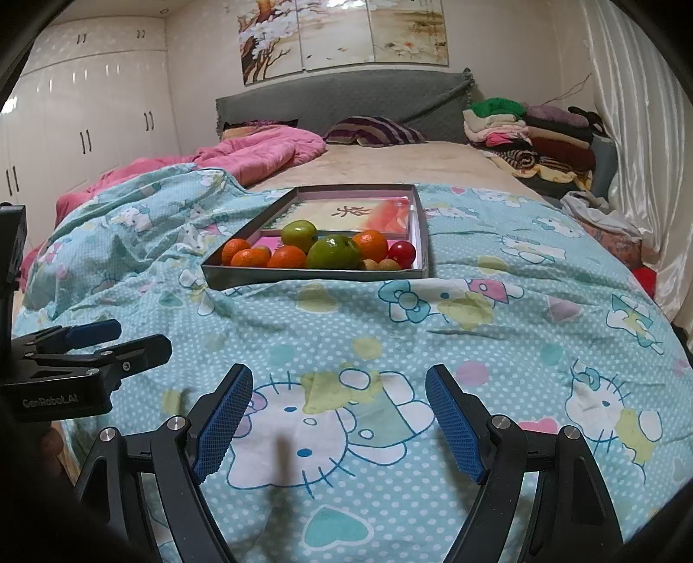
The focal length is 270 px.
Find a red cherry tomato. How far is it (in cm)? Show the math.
Pixel: (402, 252)
Edge pixels: (389, 250), (415, 258)
Apparent size = √((415 - 389)² + (258 - 250)²) = 27 px
Real size ≈ 2.7 cm
Distance = focal length × real size / apparent size = 270 × 2.7 / 27 = 27.0 cm
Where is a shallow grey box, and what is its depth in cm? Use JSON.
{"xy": [312, 277], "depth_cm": 22.3}
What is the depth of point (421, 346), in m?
0.18
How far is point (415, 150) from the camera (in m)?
1.09
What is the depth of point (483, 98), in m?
1.44
